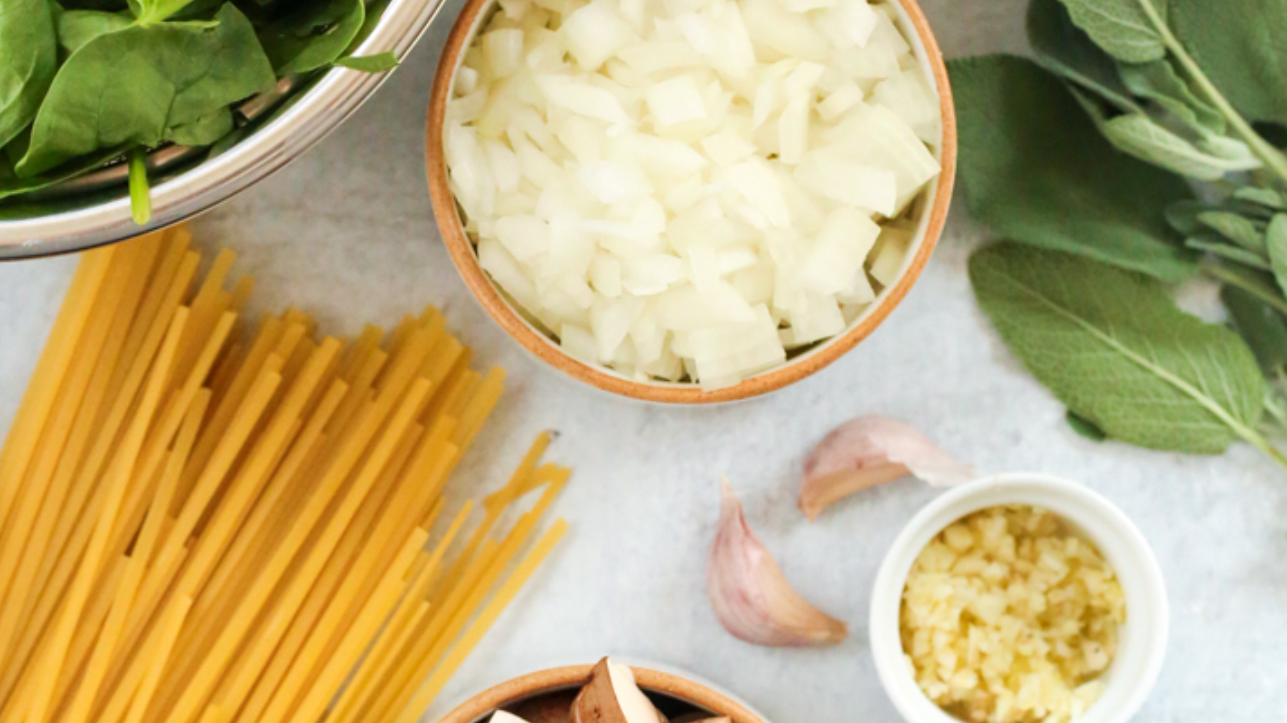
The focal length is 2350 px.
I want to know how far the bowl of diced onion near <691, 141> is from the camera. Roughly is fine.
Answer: 46 cm.
